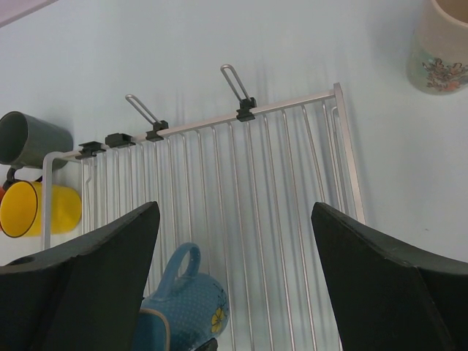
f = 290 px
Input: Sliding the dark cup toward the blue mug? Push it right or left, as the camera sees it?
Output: right
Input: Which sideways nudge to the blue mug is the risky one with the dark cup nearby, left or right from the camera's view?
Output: left
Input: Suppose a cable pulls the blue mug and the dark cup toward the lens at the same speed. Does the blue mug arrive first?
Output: yes
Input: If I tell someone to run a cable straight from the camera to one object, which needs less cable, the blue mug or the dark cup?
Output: the blue mug
